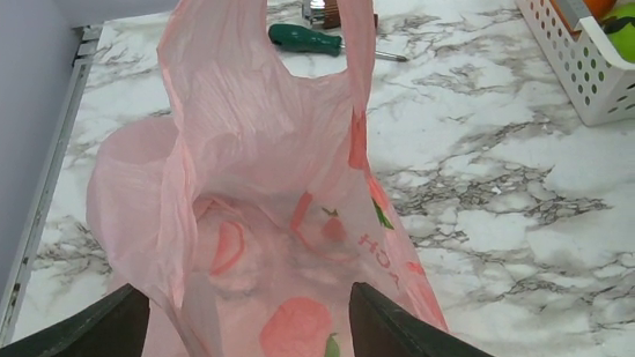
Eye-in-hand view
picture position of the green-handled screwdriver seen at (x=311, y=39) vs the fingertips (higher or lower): higher
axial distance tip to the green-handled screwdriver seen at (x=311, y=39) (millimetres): 421
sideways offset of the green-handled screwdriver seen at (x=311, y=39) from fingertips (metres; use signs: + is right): 0.06
